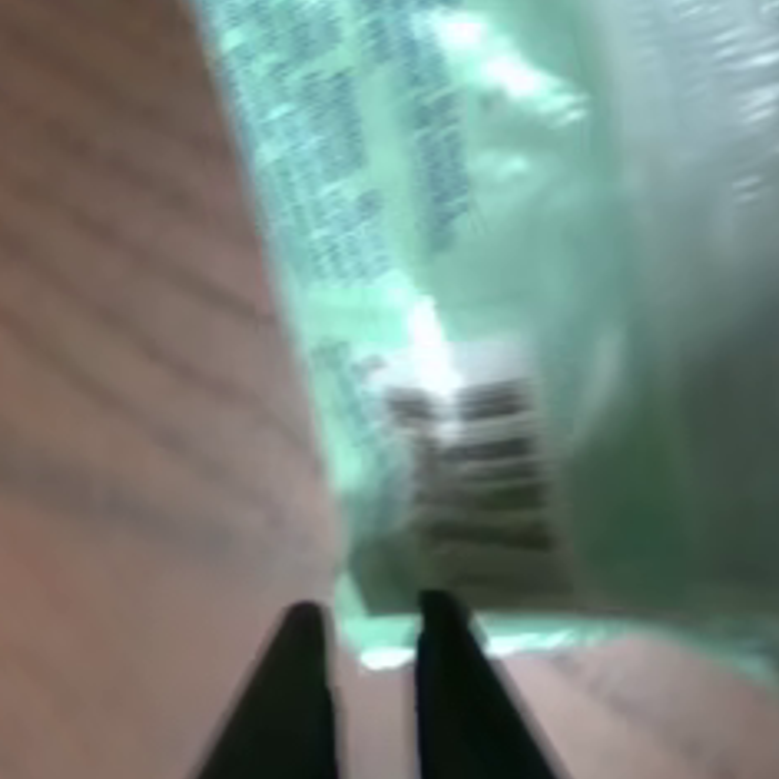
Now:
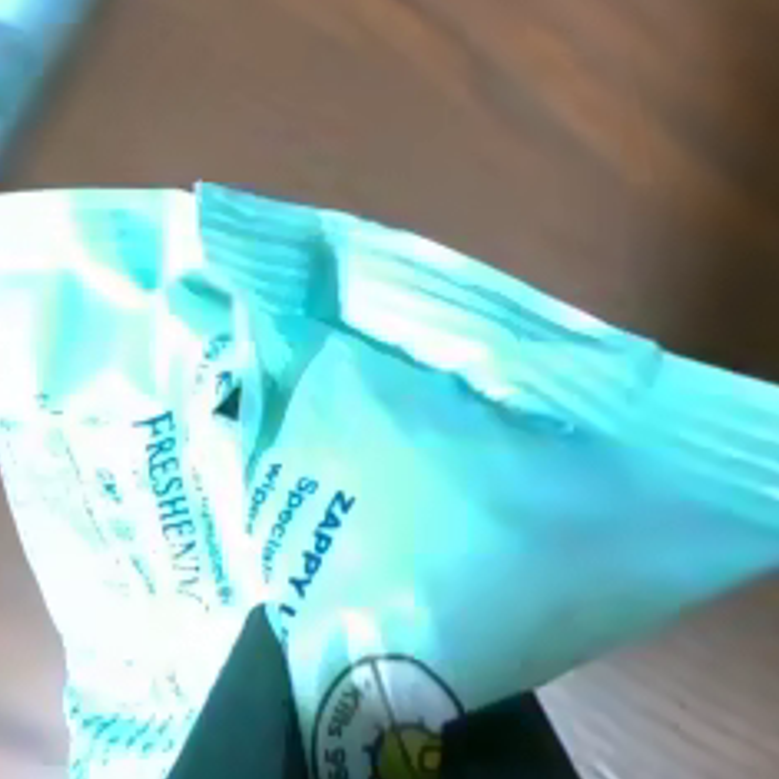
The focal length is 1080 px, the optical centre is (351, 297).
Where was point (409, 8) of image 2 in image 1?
out of view
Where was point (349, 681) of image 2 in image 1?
moved
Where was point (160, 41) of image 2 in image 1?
out of view
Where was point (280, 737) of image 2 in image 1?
on the gripper
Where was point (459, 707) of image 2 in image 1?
on the gripper
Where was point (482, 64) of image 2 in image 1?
out of view
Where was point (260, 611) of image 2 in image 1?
moved
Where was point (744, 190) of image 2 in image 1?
out of view
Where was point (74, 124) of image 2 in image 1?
out of view
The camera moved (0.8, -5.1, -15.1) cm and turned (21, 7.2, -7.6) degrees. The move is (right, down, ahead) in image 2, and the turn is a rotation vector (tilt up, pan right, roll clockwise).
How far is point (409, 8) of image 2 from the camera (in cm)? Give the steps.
In image 1: out of view, so can't triangulate
Depth by eye ≈ 25.6 cm
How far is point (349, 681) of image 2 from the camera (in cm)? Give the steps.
In image 1: it moved, so can't triangulate
Depth by eye ≈ 7.3 cm
